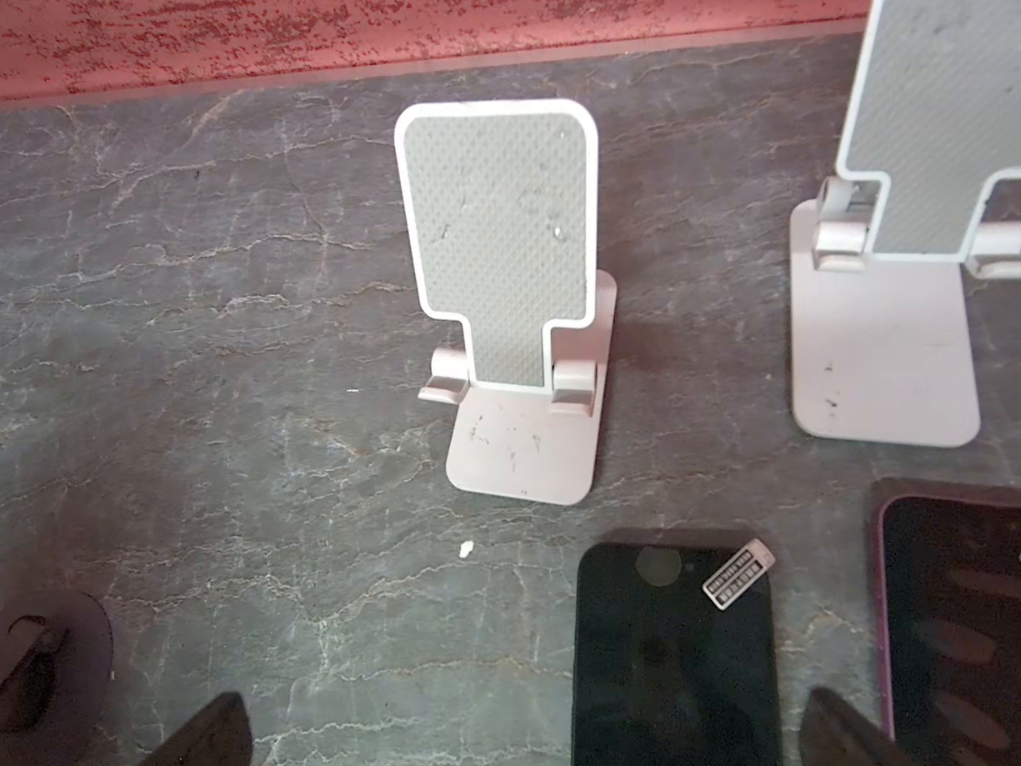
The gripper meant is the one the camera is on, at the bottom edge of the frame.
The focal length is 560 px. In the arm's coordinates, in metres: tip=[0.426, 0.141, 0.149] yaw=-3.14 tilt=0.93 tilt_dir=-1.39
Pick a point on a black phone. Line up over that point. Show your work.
Black phone: pixel (678, 726)
Where the gripper would land: (590, 706)
Error right in the picture ≈ 0.031 m
Error up in the picture ≈ -0.006 m
Picture right, in the arm's axes = (cos(yaw), sin(yaw)) = (cos(-3.14), sin(-3.14)) = (-1.000, -0.002)
Picture up, in the arm's axes = (-sin(yaw), cos(yaw)) = (0.002, -1.000)
Move = error right × picture right + error up × picture up = 0.031 × (-1.000, -0.002) + (-0.006) × (0.002, -1.000) = (-0.031, 0.006) m
Goal = tip + move = (0.426, 0.141) + (-0.031, 0.006) = (0.395, 0.147) m
Length of the move = √((-0.031)² + 0.006²) = 0.032 m
Lined up before the move (within 0.02 m)? 0.032 ≥ 0.02, so no
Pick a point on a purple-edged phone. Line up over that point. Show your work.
Purple-edged phone: pixel (1008, 701)
Where the gripper would land: (590, 706)
Error right in the picture ≈ 0.136 m
Error up in the picture ≈ 0.001 m
Picture right, in the arm's axes = (cos(yaw), sin(yaw)) = (cos(-3.14), sin(-3.14)) = (-1.000, -0.002)
Picture up, in the arm's axes = (-sin(yaw), cos(yaw)) = (0.002, -1.000)
Move = error right × picture right + error up × picture up = 0.136 × (-1.000, -0.002) + 0.001 × (0.002, -1.000) = (-0.136, -0.001) m
Goal = tip + move = (0.426, 0.141) + (-0.136, -0.001) = (0.290, 0.140) m
Length of the move = √((-0.136)² + (-0.001)²) = 0.136 m
Lined up before the move (within 0.02 m)? 0.136 ≥ 0.02, so no
